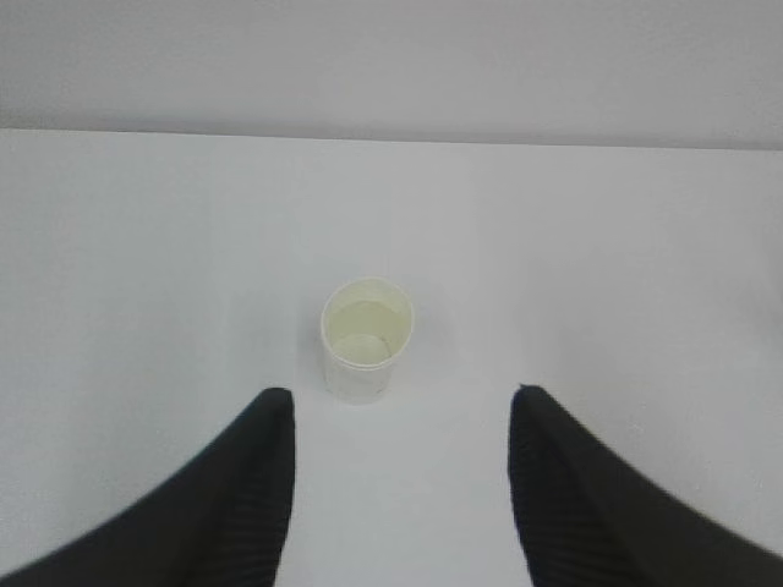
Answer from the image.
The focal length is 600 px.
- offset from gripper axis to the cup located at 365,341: 2.6 cm to the left, 15.7 cm down
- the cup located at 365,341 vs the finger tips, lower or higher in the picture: higher
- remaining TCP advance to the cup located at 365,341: 34.1 cm
